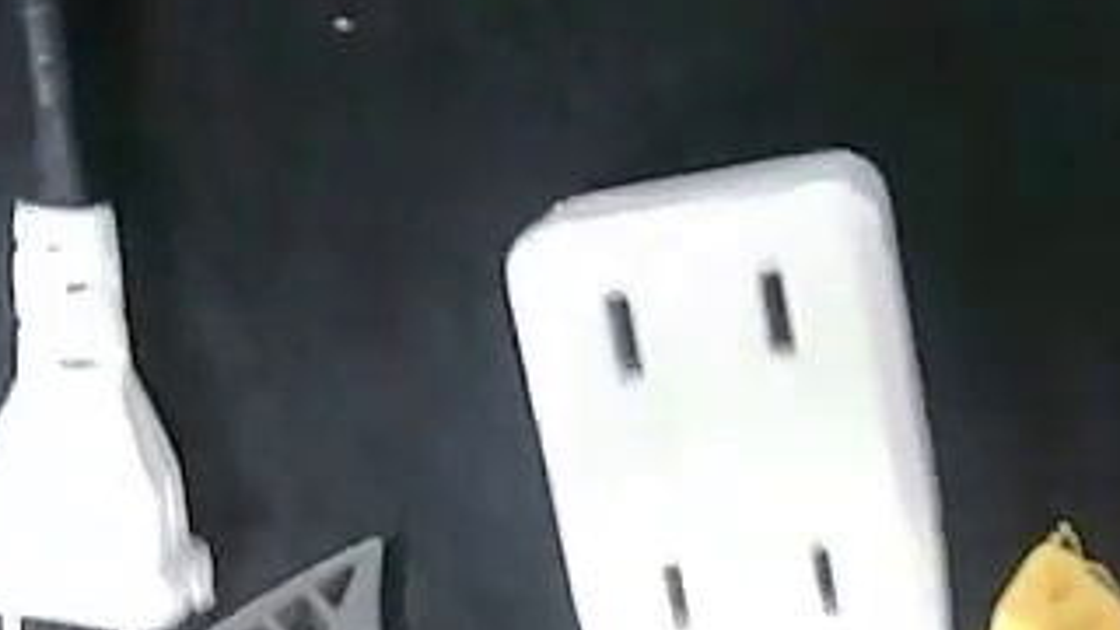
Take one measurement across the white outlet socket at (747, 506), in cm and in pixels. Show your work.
Actual size ≈ 3.2 cm
Endpoints: (560, 540), (932, 473)
Size in the image = √((932 − 560)² + (540 − 473)²) = 378 px
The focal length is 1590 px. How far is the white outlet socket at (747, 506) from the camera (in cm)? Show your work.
Distance = focal length × actual size / size in the image = 1590 × 3.2 / 378 = 13.5 cm
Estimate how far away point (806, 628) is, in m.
0.134
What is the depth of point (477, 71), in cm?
15.1
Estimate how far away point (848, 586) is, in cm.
13.3
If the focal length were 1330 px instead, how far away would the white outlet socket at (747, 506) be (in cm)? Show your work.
Distance = focal length × actual size / size in the image = 1330 × 3.2 / 378 = 11.3 cm
